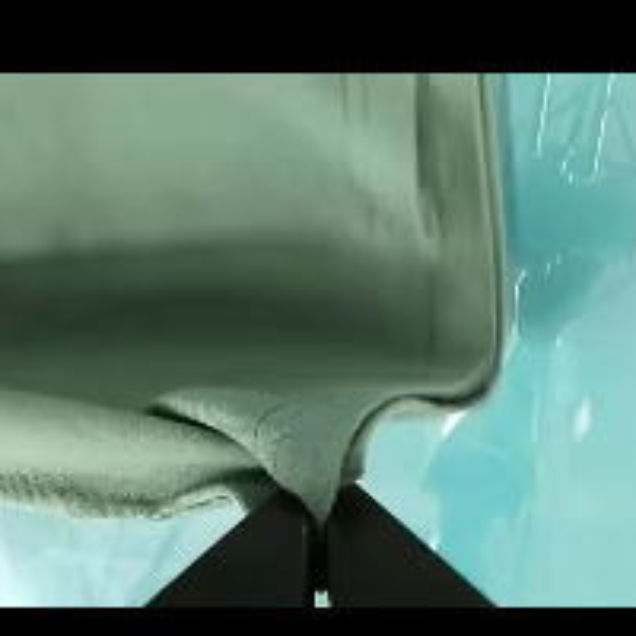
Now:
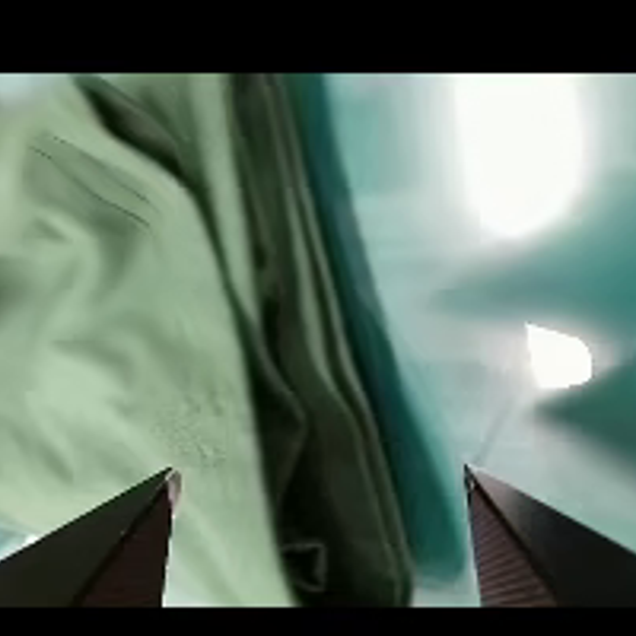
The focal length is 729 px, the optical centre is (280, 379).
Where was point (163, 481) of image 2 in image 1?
on the gripper
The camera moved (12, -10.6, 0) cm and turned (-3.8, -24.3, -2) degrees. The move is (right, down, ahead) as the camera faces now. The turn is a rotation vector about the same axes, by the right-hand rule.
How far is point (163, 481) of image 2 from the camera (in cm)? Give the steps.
Match in image 1: it moves with the camera, so can't triangulate
Depth by eye ~ 15.8 cm
